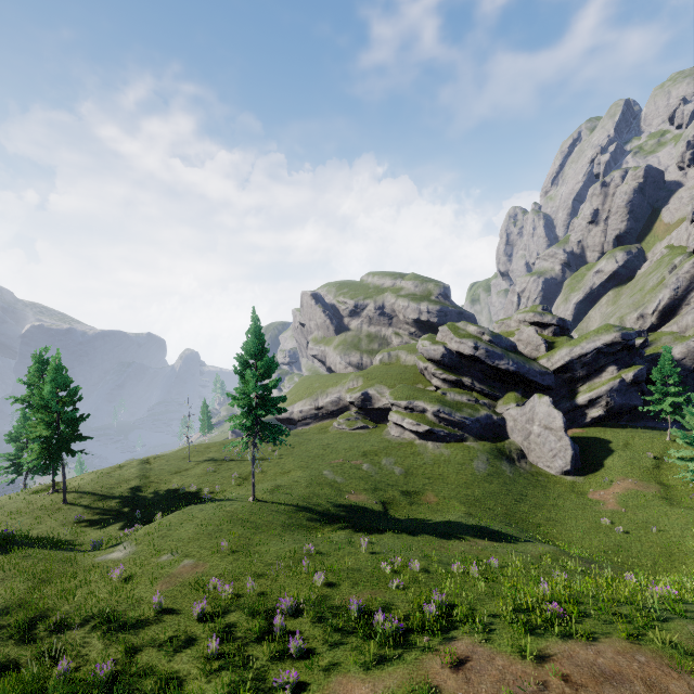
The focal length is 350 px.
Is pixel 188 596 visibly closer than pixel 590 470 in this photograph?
Yes

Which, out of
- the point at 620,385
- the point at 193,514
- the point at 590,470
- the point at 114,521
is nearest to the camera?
the point at 193,514

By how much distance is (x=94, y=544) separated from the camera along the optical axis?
834 inches

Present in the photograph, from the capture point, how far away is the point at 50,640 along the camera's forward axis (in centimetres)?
1353

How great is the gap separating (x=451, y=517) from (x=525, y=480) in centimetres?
1393

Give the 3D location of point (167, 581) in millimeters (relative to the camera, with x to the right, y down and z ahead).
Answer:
(-8808, 11523, 17031)

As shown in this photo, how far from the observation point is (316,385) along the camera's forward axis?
206 ft

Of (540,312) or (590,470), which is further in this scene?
(540,312)

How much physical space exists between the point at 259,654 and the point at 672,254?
88.6 meters

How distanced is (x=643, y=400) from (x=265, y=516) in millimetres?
54364

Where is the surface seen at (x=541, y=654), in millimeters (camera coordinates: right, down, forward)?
(6210, 9808, 11070)

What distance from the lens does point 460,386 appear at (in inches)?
1986

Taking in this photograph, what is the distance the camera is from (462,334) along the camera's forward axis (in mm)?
50000

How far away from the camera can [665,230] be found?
75062 millimetres

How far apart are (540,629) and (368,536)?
13357 millimetres

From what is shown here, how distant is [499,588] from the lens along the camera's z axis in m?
17.0

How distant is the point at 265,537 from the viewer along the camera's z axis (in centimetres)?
2197

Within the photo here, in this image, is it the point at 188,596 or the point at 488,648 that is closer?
the point at 488,648

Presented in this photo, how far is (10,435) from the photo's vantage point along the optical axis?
137 ft

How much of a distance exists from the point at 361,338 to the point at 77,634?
66.1 m

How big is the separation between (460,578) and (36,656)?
18.4 metres

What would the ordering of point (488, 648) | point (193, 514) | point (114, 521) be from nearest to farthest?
point (488, 648), point (193, 514), point (114, 521)

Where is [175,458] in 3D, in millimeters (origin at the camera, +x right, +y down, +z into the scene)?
(-21097, 13643, 42594)
